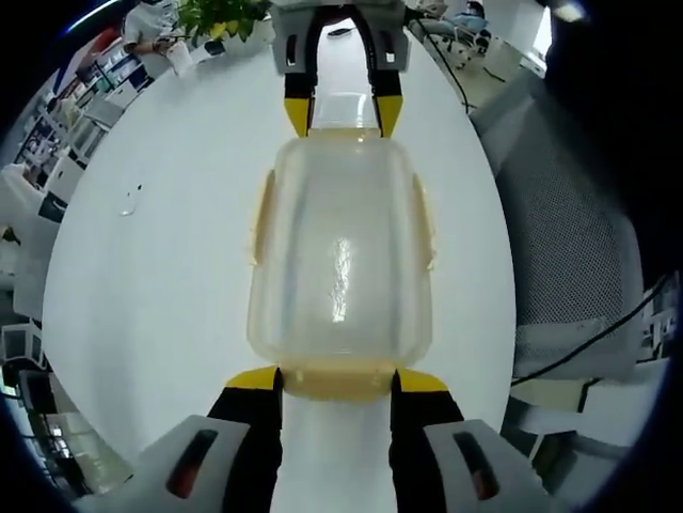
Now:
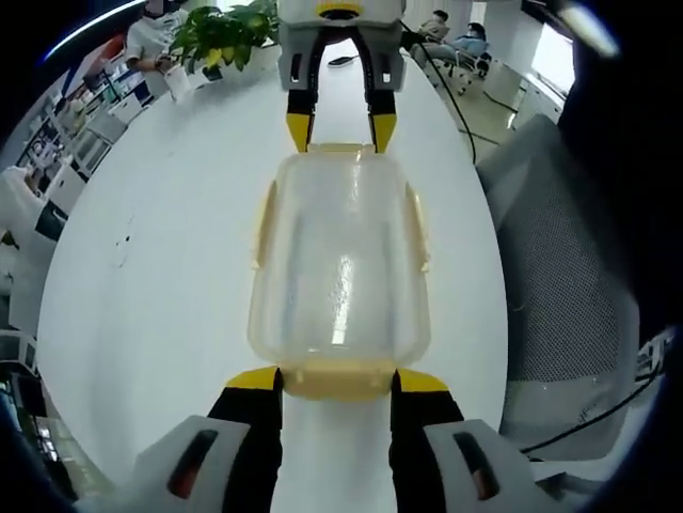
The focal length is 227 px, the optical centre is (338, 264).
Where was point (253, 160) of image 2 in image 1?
[262, 111]
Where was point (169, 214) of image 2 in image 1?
[181, 162]
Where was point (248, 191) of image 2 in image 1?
[259, 134]
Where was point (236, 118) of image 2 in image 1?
[242, 82]
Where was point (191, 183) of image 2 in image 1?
[203, 135]
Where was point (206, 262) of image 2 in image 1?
[220, 192]
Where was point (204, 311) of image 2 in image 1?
[216, 234]
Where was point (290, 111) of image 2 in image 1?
moved
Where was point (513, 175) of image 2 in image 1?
[504, 121]
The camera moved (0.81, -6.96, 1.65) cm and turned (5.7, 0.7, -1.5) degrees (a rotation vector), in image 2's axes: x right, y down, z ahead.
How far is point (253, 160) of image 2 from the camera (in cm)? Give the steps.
In image 1: (262, 111)
Lens distortion: too large to triangulate
Depth by eye ~ 31.6 cm
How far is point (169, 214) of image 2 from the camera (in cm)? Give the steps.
In image 1: (181, 162)
Lens distortion: too large to triangulate
Depth by eye ~ 28.3 cm
